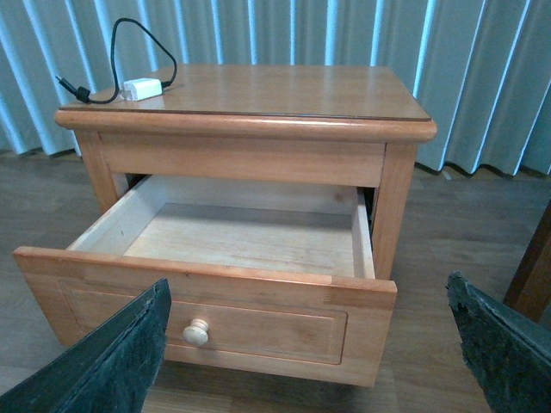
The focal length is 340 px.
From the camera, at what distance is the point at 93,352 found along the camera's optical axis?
0.068m

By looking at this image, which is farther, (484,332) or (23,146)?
(23,146)

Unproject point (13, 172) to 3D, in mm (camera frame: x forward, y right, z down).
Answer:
(1385, -1074, -156)

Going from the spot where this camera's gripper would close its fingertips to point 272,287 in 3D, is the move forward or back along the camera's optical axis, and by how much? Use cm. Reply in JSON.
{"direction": "forward", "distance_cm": 20.5}

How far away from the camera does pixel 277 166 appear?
442 millimetres

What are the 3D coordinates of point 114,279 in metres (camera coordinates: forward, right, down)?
(0.333, -0.158, 0.067)

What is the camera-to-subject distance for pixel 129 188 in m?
0.533

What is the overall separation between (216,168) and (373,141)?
20.3 cm

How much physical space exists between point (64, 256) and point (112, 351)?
314mm

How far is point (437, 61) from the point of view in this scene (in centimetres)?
115.6

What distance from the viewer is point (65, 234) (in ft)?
3.354

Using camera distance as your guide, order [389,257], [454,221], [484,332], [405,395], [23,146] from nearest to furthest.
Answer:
[484,332], [389,257], [405,395], [454,221], [23,146]

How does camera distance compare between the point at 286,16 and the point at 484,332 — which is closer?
the point at 484,332

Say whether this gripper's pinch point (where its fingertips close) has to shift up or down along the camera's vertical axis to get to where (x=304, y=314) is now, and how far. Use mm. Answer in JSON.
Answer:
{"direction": "down", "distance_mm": 74}

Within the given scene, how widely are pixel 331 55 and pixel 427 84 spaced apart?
35.8cm

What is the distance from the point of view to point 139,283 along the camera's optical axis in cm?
33.0

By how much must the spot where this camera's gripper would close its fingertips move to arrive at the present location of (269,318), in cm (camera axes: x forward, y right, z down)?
(22.6, -1.4, 8.1)

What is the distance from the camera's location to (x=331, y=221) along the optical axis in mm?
562

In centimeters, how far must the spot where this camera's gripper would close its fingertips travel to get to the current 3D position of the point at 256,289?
21.7

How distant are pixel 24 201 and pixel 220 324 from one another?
1.187m

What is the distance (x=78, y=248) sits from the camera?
0.404 m

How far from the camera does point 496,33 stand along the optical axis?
110.3cm

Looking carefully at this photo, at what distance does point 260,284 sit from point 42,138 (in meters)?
1.520

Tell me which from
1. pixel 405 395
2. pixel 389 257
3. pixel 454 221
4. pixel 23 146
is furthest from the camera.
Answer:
pixel 23 146

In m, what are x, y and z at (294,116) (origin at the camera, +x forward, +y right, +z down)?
(0.405, 0.022, -0.111)

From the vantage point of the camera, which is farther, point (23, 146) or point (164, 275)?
point (23, 146)

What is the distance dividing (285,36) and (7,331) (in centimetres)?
114.0
